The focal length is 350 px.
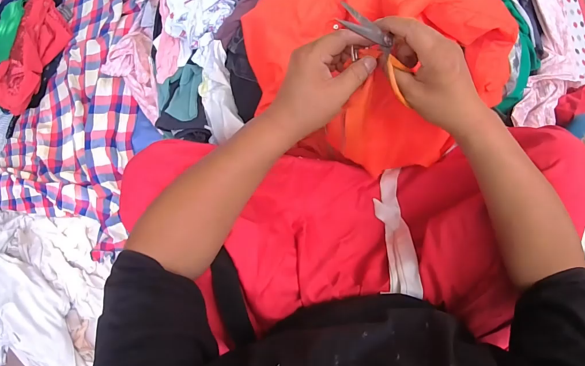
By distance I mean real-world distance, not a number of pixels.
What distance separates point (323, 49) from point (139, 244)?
0.946 ft

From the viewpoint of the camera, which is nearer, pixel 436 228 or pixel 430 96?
pixel 430 96

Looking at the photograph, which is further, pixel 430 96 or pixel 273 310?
pixel 273 310

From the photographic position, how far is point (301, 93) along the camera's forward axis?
0.34 m

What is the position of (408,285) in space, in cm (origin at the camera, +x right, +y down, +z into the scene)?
(15.3, 14.0, 44.4)

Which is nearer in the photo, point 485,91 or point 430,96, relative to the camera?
point 430,96

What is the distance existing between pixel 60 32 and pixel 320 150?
1.05 meters

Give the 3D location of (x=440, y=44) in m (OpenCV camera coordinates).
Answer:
(0.139, -0.132, 0.296)

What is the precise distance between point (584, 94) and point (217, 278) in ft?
3.08

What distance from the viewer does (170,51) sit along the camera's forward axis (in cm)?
84.1

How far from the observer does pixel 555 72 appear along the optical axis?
2.102 feet

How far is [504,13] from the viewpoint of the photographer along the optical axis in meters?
0.47

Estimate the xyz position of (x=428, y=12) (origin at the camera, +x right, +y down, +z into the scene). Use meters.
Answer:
(0.207, -0.264, 0.472)

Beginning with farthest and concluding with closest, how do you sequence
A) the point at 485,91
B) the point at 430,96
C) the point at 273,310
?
the point at 485,91
the point at 273,310
the point at 430,96

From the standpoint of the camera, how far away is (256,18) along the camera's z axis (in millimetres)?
590

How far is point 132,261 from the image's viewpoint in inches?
13.92

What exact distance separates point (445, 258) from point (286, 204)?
0.815ft

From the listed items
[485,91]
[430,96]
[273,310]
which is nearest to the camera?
[430,96]

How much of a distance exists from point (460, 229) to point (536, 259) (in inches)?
5.35

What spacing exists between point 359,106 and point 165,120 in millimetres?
562

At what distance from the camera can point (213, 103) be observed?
0.78m

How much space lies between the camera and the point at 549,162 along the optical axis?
0.35 meters

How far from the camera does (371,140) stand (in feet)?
1.57
